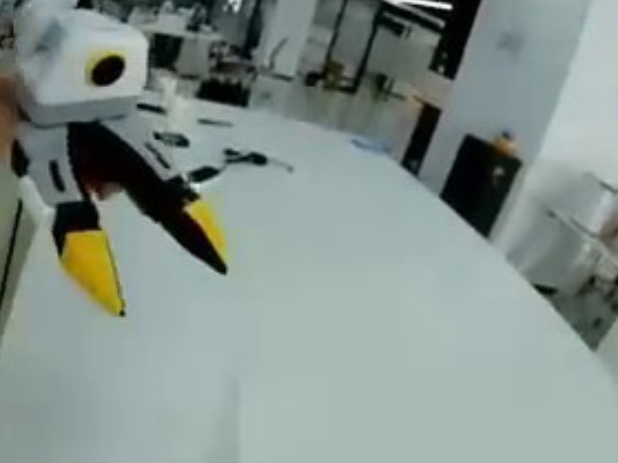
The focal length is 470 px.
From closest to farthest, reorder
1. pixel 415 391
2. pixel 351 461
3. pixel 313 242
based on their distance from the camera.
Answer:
pixel 351 461, pixel 415 391, pixel 313 242

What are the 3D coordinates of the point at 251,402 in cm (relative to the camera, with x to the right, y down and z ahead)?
(-6.3, 19.8, 51.5)

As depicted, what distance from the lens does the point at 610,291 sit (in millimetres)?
2597

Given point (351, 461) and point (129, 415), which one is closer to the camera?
point (129, 415)

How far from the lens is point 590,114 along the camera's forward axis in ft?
8.713

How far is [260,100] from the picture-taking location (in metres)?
5.508

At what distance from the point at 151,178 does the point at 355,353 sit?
18.39 inches

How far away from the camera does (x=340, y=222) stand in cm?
108.3

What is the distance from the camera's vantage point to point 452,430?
1.918ft

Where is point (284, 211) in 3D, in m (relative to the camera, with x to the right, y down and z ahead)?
(-0.053, -0.043, 1.027)

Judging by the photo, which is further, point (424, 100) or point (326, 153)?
point (424, 100)

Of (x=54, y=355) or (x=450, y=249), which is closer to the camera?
(x=54, y=355)

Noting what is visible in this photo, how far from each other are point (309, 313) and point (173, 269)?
0.719 feet

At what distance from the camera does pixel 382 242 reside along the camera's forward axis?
106.8 centimetres

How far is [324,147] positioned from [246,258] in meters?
0.959

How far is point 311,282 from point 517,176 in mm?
2429

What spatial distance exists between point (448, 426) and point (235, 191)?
673mm

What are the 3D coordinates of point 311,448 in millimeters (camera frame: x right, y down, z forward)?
(9, 240, 483)

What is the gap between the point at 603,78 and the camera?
2.558 metres

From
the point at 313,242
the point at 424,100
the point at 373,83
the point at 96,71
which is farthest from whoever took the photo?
the point at 373,83

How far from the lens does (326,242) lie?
3.171 feet

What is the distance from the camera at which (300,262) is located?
33.58 inches

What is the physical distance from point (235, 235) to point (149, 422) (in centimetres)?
46.2
